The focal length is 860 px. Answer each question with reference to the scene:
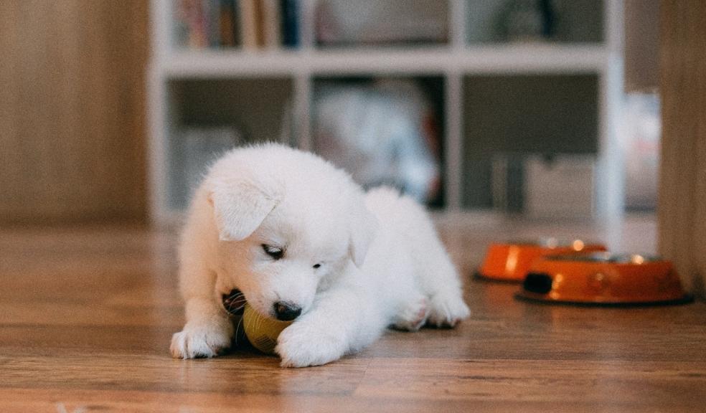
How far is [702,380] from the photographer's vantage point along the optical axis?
3.91 ft

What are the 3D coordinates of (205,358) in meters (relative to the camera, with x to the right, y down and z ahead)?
(-0.23, 0.24, 1.36)

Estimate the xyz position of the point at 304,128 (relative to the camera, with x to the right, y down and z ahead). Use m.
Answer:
(-0.25, -0.41, 4.48)

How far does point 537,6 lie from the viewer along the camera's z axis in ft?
14.5

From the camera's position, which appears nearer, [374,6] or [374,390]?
[374,390]

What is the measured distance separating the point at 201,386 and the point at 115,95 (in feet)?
13.8

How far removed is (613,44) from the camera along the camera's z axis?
167 inches

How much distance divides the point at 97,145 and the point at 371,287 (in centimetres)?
397

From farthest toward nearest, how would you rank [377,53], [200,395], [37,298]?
[377,53]
[37,298]
[200,395]

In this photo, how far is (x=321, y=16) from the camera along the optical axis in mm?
4535

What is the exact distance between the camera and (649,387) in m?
1.16

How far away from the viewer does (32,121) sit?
5.04m

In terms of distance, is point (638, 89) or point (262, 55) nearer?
point (638, 89)

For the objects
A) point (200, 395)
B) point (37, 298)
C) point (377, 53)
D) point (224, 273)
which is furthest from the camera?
point (377, 53)

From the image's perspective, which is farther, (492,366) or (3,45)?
(3,45)

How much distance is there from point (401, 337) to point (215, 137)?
3.28 m

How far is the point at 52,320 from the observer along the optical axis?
69.3 inches

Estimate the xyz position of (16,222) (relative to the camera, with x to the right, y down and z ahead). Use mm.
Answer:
(-1878, 90, 4789)

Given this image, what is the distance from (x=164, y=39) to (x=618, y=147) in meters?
2.49

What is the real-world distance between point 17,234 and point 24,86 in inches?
53.1

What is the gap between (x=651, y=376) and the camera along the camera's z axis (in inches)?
48.2

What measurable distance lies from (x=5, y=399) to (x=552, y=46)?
369 cm
